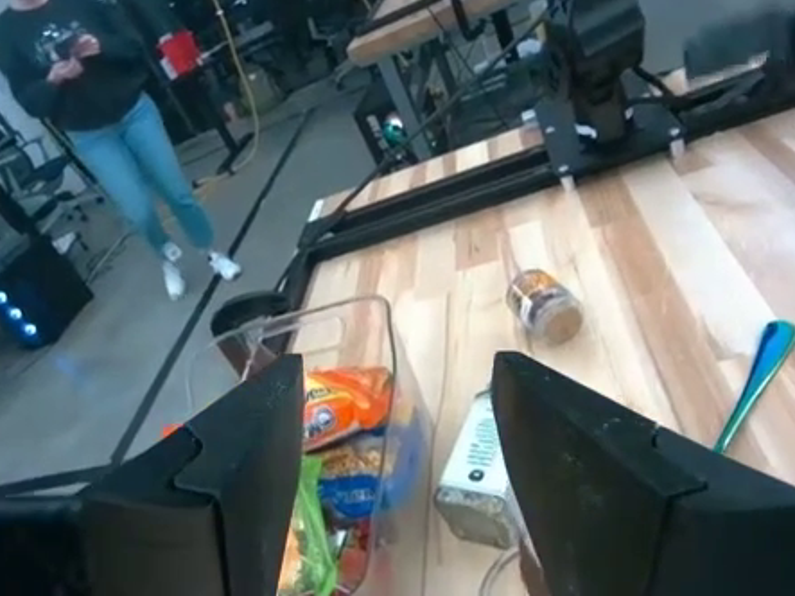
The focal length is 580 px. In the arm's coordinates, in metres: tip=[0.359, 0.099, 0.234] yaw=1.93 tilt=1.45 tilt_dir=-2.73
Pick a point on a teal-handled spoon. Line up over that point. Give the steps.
Teal-handled spoon: at (777, 336)
Where the gripper would land: below the picture
Gap right in the picture ≈ 0.171 m
Gap up in the picture ≈ 0.216 m
Picture right, in the arm's axes = (cos(yaw), sin(yaw)) = (cos(1.93), sin(1.93)) = (-0.352, 0.936)
Picture up, in the arm's axes = (-sin(yaw), cos(yaw)) = (-0.936, -0.352)
Move = gap right × picture right + gap up × picture up = 0.171 × (-0.352, 0.936) + 0.216 × (-0.936, -0.352) = (-0.262, 0.084) m
New position = tip + move = (0.359, 0.099) + (-0.262, 0.084) = (0.097, 0.183) m
Distance to move = √((-0.262)² + 0.084²) = 0.275 m
Lined up before moving (within 0.02 m)? 0.275 ≥ 0.02, so no
